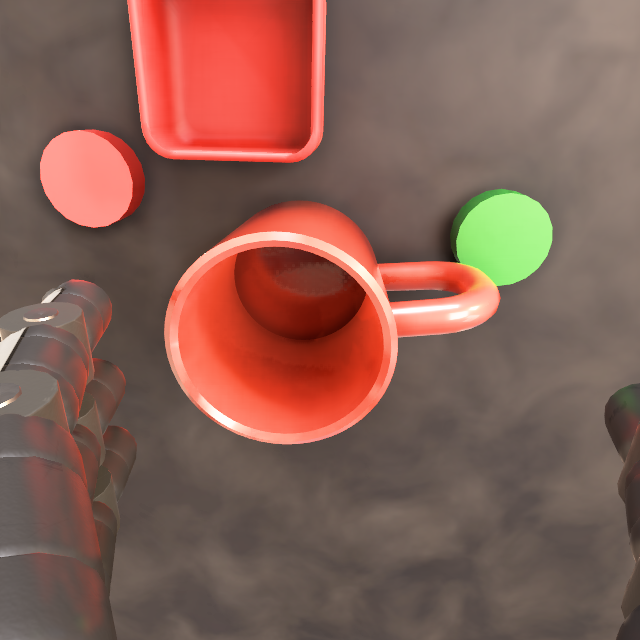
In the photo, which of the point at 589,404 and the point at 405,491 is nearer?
the point at 589,404

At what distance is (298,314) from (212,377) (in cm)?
5.9

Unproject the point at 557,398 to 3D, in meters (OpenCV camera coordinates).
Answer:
(0.110, 0.036, 0.222)

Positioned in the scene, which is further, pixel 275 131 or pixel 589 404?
pixel 589 404

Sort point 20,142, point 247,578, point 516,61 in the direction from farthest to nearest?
point 247,578, point 20,142, point 516,61

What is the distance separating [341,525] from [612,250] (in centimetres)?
18.7

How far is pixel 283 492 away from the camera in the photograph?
9.92 inches

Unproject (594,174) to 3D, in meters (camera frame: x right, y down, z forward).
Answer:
(0.105, -0.056, 0.184)

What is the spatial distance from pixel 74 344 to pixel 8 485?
0.152 ft

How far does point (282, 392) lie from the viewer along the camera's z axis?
17.2cm

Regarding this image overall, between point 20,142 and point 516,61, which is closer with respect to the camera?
point 516,61

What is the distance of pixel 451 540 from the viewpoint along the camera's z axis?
0.26 m

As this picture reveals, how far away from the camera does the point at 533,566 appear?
262mm

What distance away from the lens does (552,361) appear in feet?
0.70

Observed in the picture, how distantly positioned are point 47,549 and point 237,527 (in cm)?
23.3

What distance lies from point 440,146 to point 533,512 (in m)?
0.19

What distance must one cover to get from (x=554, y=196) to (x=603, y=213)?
0.02 metres

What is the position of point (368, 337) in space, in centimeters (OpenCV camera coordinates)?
(1.7, 0.6, 17.0)

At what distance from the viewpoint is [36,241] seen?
20.6 centimetres

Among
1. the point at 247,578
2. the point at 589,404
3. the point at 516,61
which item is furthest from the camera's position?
the point at 247,578

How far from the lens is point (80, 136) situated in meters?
0.18

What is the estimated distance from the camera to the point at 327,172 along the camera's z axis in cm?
18.9

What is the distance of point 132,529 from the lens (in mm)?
268
